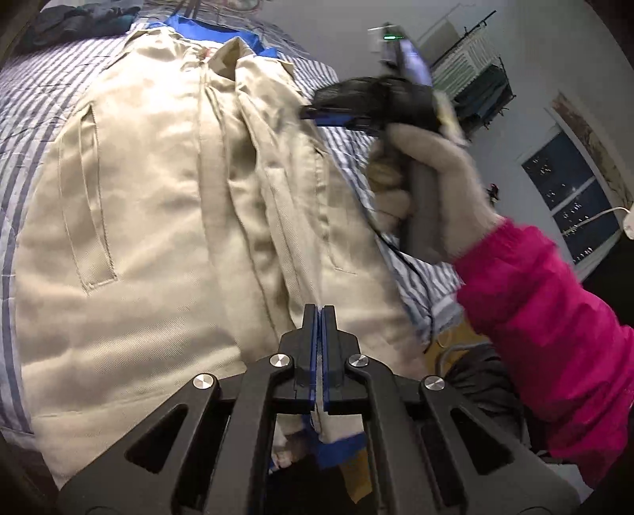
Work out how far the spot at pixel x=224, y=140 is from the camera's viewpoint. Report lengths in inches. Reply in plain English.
From the lens, the spot at pixel x=224, y=140 is about 8.0 inches away.
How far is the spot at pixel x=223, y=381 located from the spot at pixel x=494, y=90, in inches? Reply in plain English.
distance from the spot at pixel x=223, y=381 to the spot at pixel x=494, y=90 is roughly 111.2 inches
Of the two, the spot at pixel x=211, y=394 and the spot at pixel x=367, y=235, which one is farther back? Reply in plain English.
Measured from the camera, the farther of the spot at pixel x=211, y=394 and the spot at pixel x=367, y=235 is the spot at pixel x=367, y=235.
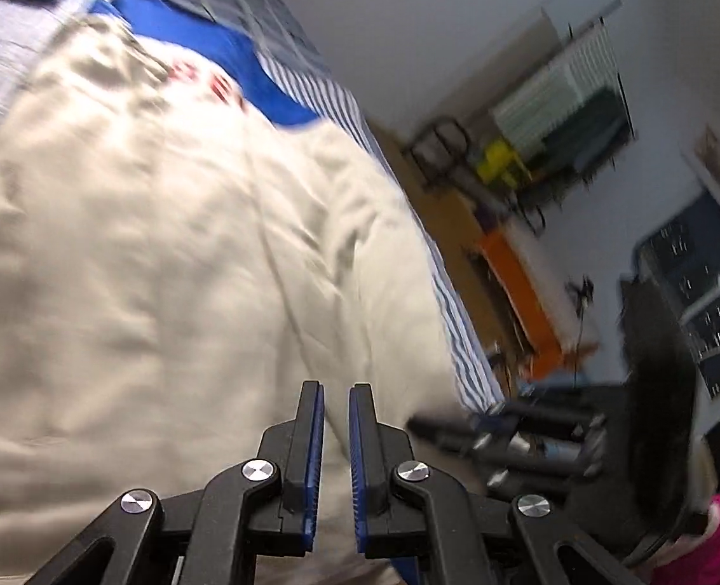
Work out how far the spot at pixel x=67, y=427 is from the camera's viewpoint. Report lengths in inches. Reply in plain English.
From the lens, the spot at pixel x=67, y=427 is about 5.4 inches away.
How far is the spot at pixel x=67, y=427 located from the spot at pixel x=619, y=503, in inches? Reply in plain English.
distance from the spot at pixel x=67, y=427 to the spot at pixel x=619, y=503 is roughly 10.2 inches
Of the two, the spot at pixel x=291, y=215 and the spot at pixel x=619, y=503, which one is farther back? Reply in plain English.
Measured from the camera, the farther of the spot at pixel x=291, y=215 and the spot at pixel x=619, y=503 is the spot at pixel x=291, y=215.
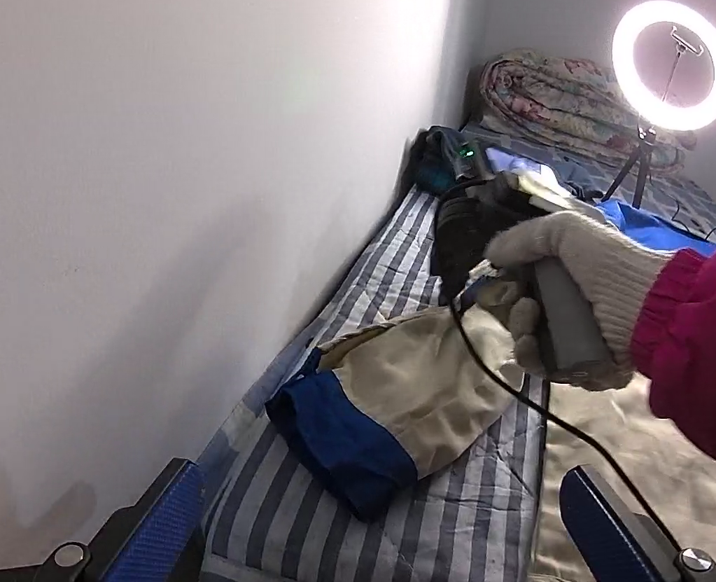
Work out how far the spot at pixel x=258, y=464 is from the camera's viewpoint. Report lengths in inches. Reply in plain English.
From the lens, the spot at pixel x=258, y=464 is about 10.0 inches away.
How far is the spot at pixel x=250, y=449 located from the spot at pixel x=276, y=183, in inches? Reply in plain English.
distance from the spot at pixel x=250, y=449 to the spot at pixel x=276, y=183 is roughly 7.1 inches
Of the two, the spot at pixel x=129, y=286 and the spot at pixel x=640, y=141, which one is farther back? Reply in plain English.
Measured from the camera, the farther of the spot at pixel x=129, y=286 and the spot at pixel x=640, y=141 is the spot at pixel x=640, y=141.
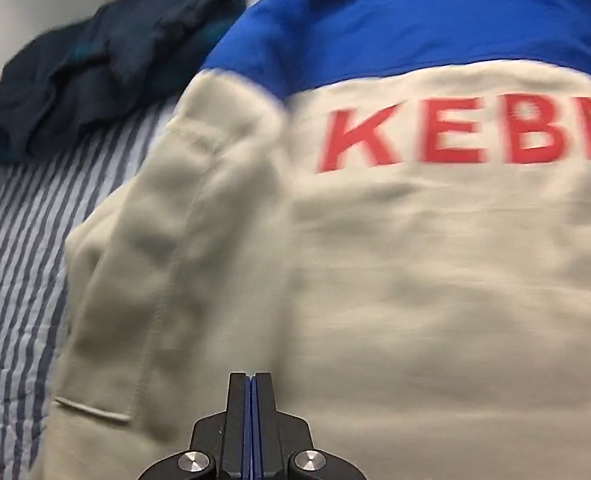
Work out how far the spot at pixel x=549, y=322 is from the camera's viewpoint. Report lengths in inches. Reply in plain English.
From the lens, the spot at pixel x=549, y=322 is about 6.1 inches away.
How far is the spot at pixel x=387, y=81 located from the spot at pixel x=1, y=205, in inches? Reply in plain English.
distance from the spot at pixel x=387, y=81 to the spot at pixel x=1, y=205 is roughly 16.2 inches
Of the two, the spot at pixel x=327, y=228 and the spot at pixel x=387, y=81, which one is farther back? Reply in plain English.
Measured from the camera, the farther of the spot at pixel x=327, y=228 and the spot at pixel x=387, y=81 is the spot at pixel x=387, y=81.
